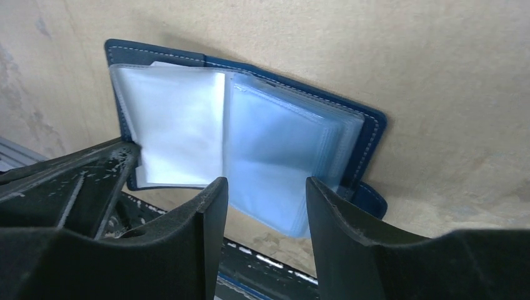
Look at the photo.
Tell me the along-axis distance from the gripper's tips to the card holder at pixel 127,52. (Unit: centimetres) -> approximately 5.5 cm
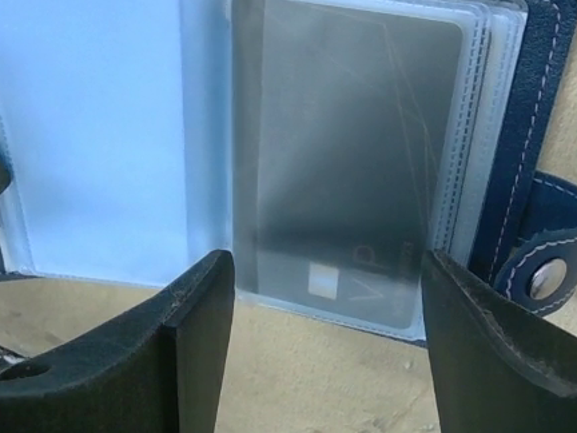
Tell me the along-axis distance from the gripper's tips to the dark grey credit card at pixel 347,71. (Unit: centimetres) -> approximately 2.5 cm
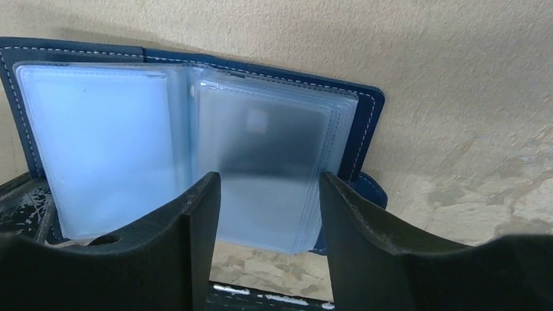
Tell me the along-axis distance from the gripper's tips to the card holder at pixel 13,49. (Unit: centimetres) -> approximately 2.6 cm
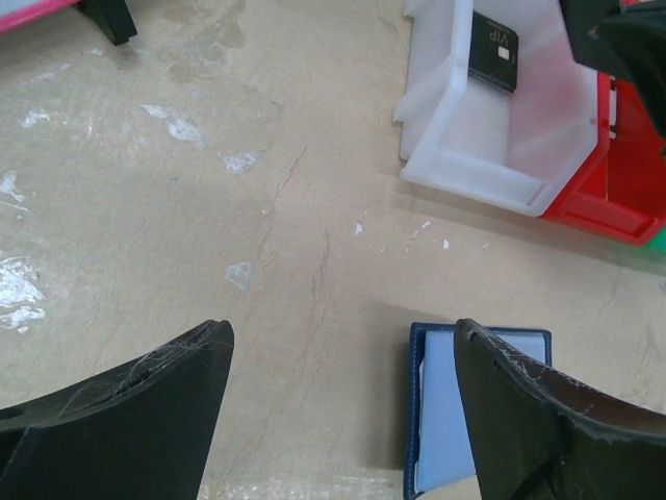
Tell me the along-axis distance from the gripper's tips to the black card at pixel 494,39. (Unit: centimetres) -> approximately 29.7 cm
